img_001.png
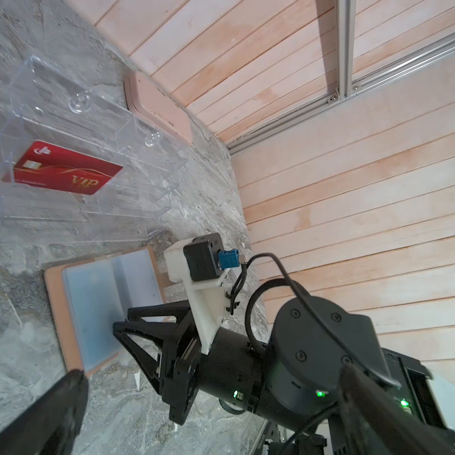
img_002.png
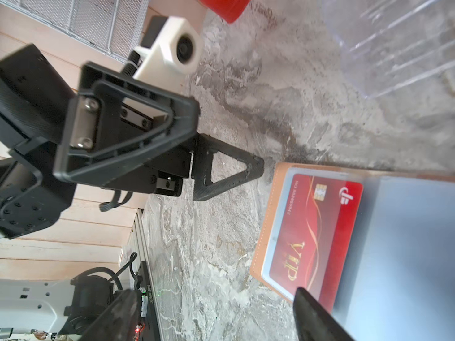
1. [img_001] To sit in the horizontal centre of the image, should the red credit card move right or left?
right
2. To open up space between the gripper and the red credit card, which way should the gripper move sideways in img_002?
left
